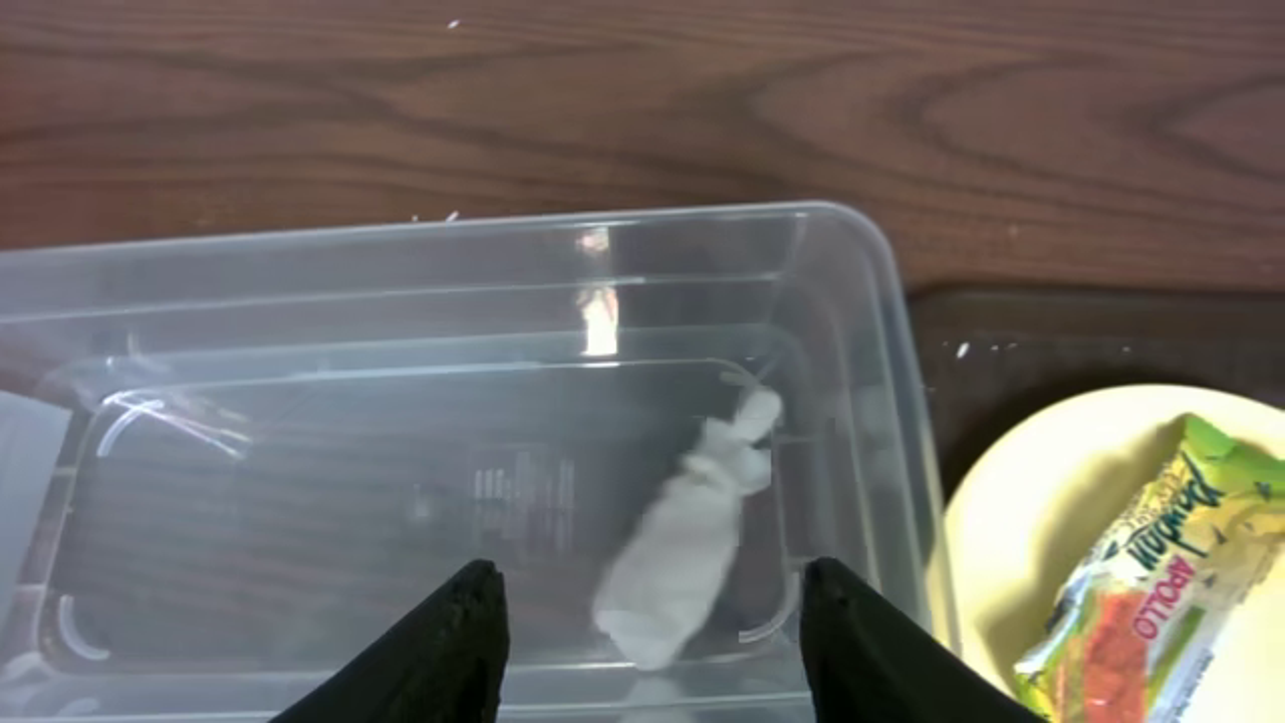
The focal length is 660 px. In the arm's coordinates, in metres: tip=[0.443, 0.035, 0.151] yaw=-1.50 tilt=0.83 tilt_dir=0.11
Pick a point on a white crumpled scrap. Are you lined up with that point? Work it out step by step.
White crumpled scrap: at (689, 547)
Going straight down, the gripper lands at: (661, 608)
Offset right in the picture: about 0.011 m
Offset up in the picture: about 0.021 m
Picture right, in the arm's axes = (cos(yaw), sin(yaw)) = (cos(-1.50), sin(-1.50)) = (0.071, -0.997)
Picture up, in the arm's axes = (-sin(yaw), cos(yaw)) = (0.997, 0.071)
Move = offset right * picture right + offset up * picture up = 0.011 * (0.071, -0.997) + 0.021 * (0.997, 0.071) = (0.022, -0.009) m
New position = tip + move = (0.443, 0.035) + (0.022, -0.009) = (0.465, 0.026) m
Length of the move = sqrt(0.022^2 + (-0.009)^2) = 0.024 m
Lined up (within 0.02 m)? 0.024 >= 0.02, so no
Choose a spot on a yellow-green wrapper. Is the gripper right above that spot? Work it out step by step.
Yellow-green wrapper: at (1163, 573)
Going straight down, the gripper lands at: (661, 608)
Offset right in the picture: about 0.175 m
Offset up in the picture: about 0.013 m
Picture right, in the arm's axes = (cos(yaw), sin(yaw)) = (cos(-1.50), sin(-1.50)) = (0.071, -0.997)
Picture up, in the arm's axes = (-sin(yaw), cos(yaw)) = (0.997, 0.071)
Move = offset right * picture right + offset up * picture up = 0.175 * (0.071, -0.997) + 0.013 * (0.997, 0.071) = (0.025, -0.174) m
New position = tip + move = (0.443, 0.035) + (0.025, -0.174) = (0.468, -0.139) m
Length of the move = sqrt(0.025^2 + (-0.174)^2) = 0.176 m
Lined up (within 0.02 m)? 0.176 >= 0.02, so no
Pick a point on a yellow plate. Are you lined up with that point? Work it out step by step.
Yellow plate: at (1004, 543)
Going straight down, the gripper lands at: (661, 608)
Offset right in the picture: about 0.124 m
Offset up in the picture: about 0.023 m
Picture right, in the arm's axes = (cos(yaw), sin(yaw)) = (cos(-1.50), sin(-1.50)) = (0.071, -0.997)
Picture up, in the arm's axes = (-sin(yaw), cos(yaw)) = (0.997, 0.071)
Move = offset right * picture right + offset up * picture up = 0.124 * (0.071, -0.997) + 0.023 * (0.997, 0.071) = (0.032, -0.122) m
New position = tip + move = (0.443, 0.035) + (0.032, -0.122) = (0.475, -0.087) m
Length of the move = sqrt(0.032^2 + (-0.122)^2) = 0.126 m
Lined up (within 0.02 m)? 0.126 >= 0.02, so no
